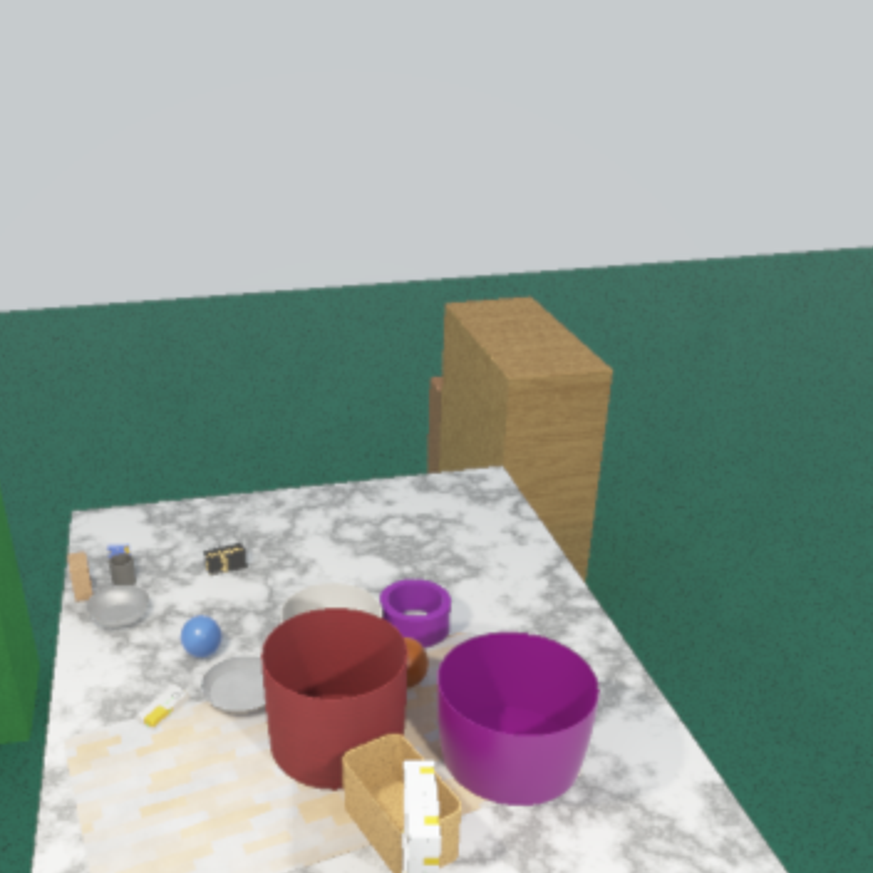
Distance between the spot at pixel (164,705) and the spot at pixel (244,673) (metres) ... 0.118 m
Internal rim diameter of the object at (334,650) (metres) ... 0.165 m
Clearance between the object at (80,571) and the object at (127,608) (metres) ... 0.020 m
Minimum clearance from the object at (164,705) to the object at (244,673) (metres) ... 0.016 m
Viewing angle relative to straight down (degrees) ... 64 degrees
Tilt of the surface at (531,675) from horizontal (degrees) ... 85 degrees
